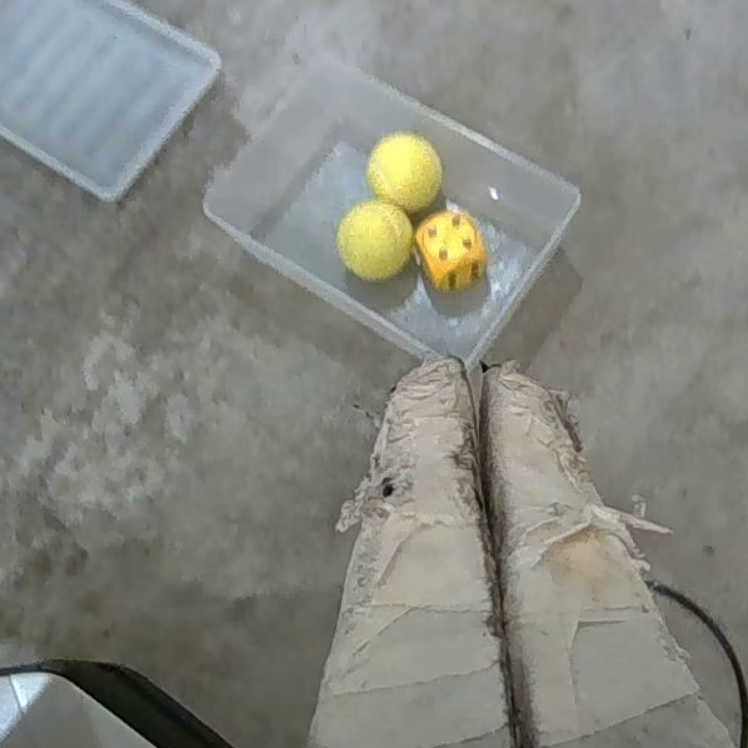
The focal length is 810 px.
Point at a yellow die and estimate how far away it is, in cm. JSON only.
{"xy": [454, 257], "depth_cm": 66.7}
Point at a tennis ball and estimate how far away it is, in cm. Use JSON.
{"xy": [404, 160], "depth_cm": 68.3}
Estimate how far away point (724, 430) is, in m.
0.67
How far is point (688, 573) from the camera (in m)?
0.65
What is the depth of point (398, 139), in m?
0.69
